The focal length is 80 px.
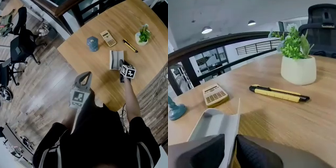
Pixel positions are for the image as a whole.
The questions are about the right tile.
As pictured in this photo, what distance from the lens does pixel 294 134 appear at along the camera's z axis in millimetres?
113

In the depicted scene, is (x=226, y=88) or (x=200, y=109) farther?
(x=226, y=88)

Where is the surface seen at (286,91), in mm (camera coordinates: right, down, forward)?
(91, 19, 207)

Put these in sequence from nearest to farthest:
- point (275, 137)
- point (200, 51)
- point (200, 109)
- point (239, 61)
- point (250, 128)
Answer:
point (275, 137)
point (250, 128)
point (200, 109)
point (200, 51)
point (239, 61)

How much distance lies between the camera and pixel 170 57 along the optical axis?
336mm

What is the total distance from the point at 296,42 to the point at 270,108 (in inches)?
7.33

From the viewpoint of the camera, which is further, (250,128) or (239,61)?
(239,61)

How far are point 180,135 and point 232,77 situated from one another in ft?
1.109

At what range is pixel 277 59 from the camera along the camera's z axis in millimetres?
601

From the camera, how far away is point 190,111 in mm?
199

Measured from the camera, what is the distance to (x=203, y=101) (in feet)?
0.800

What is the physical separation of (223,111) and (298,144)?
0.175m

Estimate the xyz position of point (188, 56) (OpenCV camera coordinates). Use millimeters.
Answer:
(-412, -203, 424)

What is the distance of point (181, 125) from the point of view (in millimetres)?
144

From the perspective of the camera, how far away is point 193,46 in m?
0.427

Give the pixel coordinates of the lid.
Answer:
(226, 133)

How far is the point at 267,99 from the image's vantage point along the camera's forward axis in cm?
20.8

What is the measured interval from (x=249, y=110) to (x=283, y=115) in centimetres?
7.3
